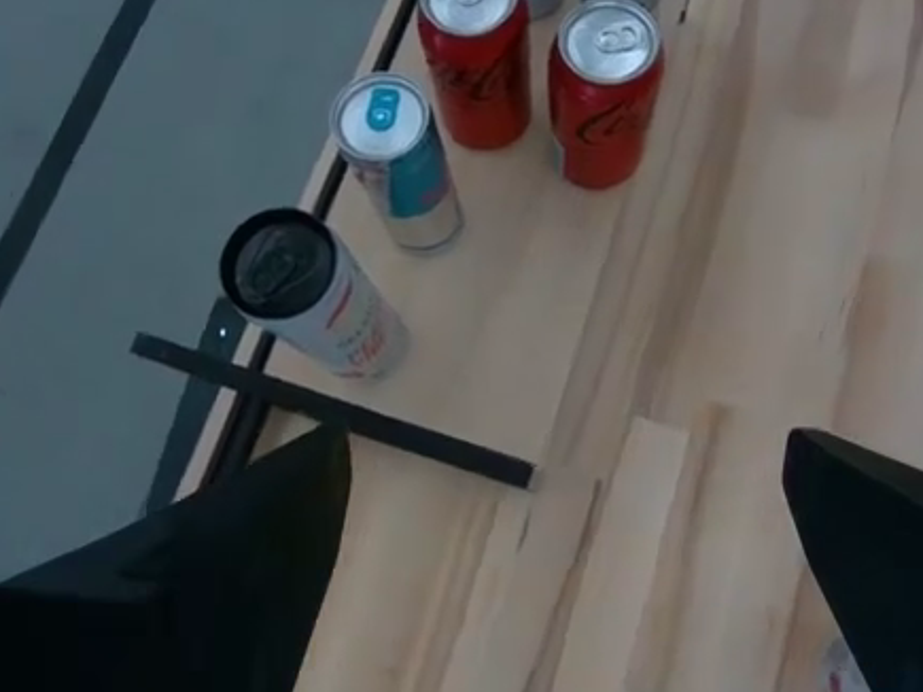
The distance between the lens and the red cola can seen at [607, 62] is 36.8 centimetres.
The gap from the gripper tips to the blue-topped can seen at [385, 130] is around 28.7 centimetres.
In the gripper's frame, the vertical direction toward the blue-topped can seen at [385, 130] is up.
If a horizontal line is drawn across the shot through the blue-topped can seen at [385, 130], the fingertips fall below it.
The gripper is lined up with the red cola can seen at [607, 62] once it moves 3.3 centimetres right and 7.3 centimetres up.
